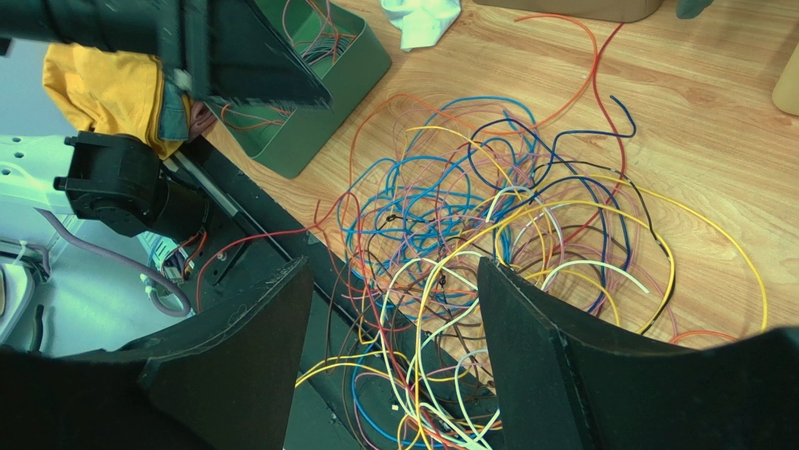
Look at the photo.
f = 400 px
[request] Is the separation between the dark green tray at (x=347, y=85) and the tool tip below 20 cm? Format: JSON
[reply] {"answer": false}
